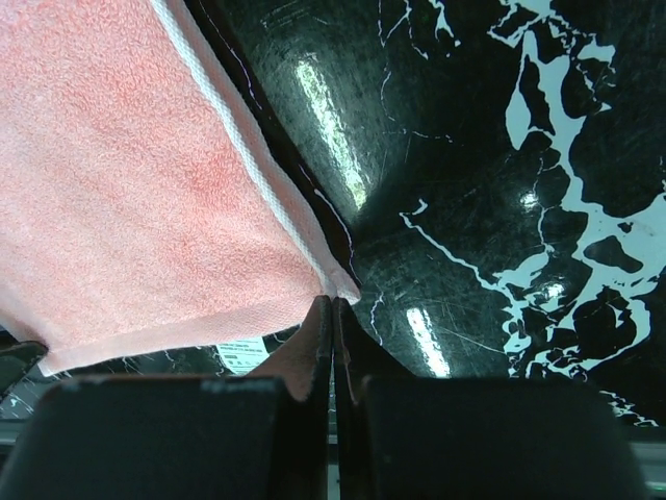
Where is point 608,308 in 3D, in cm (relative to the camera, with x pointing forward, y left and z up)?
(14.0, -9.4, -1.9)

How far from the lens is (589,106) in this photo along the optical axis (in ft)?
0.352

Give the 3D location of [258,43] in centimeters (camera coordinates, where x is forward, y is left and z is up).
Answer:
(12.3, 2.4, 6.4)

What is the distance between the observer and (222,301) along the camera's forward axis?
182 millimetres

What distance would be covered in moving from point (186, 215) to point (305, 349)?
0.090 metres

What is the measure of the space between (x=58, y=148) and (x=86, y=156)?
0.013m

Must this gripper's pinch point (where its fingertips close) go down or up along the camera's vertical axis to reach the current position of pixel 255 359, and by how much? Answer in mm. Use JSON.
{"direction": "down", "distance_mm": 37}

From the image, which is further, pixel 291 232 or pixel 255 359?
pixel 255 359

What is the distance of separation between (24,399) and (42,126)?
0.326m

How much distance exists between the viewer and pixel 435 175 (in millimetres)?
131

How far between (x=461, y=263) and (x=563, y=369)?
64mm

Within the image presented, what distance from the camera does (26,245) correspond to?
0.203m

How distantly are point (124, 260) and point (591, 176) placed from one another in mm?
188

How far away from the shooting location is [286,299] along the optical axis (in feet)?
0.551

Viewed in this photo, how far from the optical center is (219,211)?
15.4 cm

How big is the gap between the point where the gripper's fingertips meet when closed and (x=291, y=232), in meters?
0.031

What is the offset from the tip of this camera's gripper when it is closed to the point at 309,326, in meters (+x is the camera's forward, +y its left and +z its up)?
(-0.036, 0.006, -0.001)

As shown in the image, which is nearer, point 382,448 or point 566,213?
point 382,448

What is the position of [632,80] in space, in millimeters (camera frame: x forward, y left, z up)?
(101, -74, 44)

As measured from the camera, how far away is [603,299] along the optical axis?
0.139 m

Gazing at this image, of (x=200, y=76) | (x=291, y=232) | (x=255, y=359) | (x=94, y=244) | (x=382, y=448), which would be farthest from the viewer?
(x=255, y=359)

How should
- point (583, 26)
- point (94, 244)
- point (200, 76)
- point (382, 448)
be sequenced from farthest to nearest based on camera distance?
point (94, 244) > point (200, 76) > point (583, 26) > point (382, 448)

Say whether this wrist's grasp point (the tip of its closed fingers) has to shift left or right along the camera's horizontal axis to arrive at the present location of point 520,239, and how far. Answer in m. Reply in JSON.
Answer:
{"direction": "right", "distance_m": 0.063}

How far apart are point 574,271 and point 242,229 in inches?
4.66

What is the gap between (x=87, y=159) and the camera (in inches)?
6.24

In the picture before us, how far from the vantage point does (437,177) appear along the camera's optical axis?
0.430 feet

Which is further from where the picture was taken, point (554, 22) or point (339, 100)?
point (339, 100)
